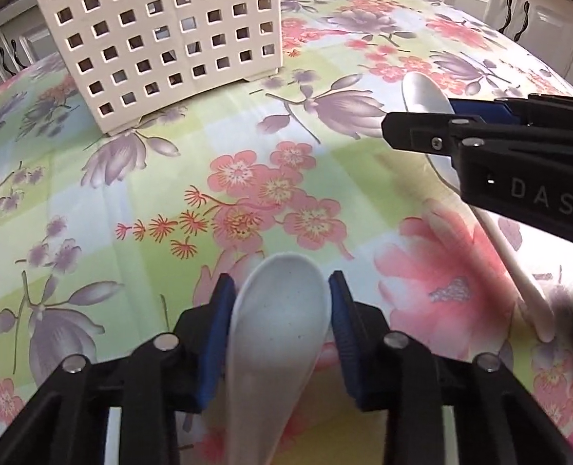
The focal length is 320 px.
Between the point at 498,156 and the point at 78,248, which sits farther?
the point at 78,248

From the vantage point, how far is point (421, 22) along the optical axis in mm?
280

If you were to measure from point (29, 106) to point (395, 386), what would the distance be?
15.22 inches

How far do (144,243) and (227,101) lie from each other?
11.5cm

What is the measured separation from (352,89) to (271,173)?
0.096m

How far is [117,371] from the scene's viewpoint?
0.236ft

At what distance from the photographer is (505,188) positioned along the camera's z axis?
72 millimetres

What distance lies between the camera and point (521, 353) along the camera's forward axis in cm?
11.1

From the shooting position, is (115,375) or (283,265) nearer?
(115,375)

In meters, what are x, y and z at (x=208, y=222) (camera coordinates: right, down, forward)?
(-0.039, -0.005, 0.153)

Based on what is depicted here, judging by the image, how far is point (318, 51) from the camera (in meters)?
0.238

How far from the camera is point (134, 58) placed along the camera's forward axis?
155 mm

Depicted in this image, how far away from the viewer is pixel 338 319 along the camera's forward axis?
0.102m

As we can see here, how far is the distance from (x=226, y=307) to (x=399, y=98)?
0.182 metres

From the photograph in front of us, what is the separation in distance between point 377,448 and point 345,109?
0.190m

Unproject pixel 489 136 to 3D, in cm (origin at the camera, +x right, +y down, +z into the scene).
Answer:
(6.9, -3.1, 8.8)

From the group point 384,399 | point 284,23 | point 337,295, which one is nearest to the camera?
point 384,399

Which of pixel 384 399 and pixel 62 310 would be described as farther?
pixel 62 310

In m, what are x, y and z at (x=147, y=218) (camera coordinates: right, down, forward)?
(-0.073, -0.006, 0.156)

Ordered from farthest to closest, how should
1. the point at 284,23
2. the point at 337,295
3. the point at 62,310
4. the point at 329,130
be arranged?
the point at 284,23
the point at 329,130
the point at 62,310
the point at 337,295

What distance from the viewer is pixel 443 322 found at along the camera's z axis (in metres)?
0.123

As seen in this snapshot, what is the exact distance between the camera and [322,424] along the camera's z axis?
0.348 feet

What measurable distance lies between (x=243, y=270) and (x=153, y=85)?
0.138 m
